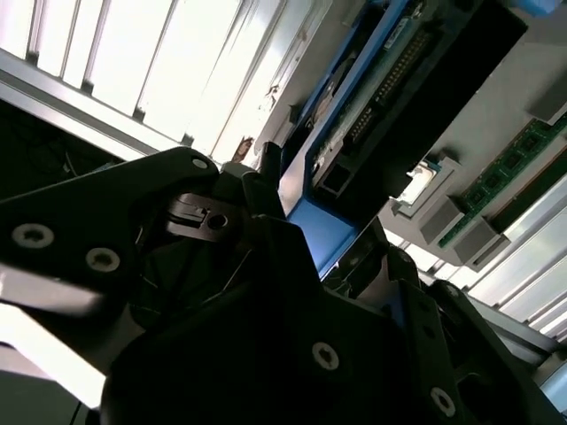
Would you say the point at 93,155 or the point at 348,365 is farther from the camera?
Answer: the point at 93,155
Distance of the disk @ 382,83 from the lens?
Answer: 9.9cm
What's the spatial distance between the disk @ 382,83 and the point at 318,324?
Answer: 6.9cm
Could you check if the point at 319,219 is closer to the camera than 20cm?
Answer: yes
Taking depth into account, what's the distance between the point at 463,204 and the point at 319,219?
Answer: 19.3cm
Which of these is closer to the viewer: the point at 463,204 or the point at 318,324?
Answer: the point at 318,324
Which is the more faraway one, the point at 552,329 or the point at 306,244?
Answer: the point at 552,329
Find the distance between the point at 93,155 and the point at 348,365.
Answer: 129.7cm
